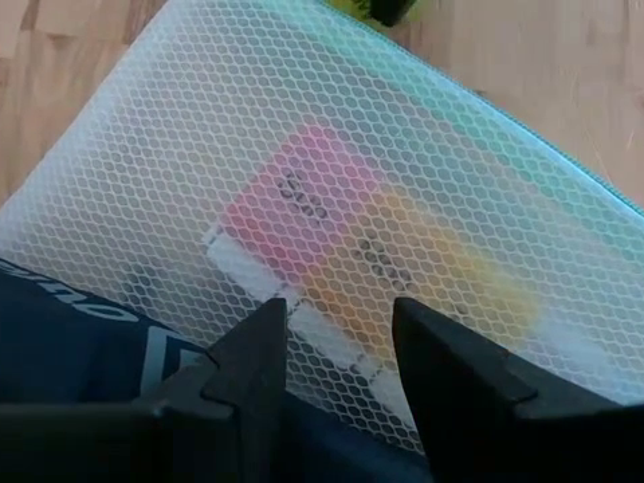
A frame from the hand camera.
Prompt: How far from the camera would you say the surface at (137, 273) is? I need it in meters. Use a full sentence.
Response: The surface at (137, 273) is at a depth of 0.146 m.

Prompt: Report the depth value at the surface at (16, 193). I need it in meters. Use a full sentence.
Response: The surface at (16, 193) sits 0.149 m from the camera.

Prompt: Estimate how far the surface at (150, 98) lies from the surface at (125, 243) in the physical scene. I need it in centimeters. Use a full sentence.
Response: The surface at (125, 243) and the surface at (150, 98) are 5.2 cm apart.

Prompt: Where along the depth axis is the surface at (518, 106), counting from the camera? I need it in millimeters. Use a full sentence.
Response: The distance between the lens and the surface at (518, 106) is 185 mm.

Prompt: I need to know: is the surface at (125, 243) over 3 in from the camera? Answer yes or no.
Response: yes

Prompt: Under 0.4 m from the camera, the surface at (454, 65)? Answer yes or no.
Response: yes

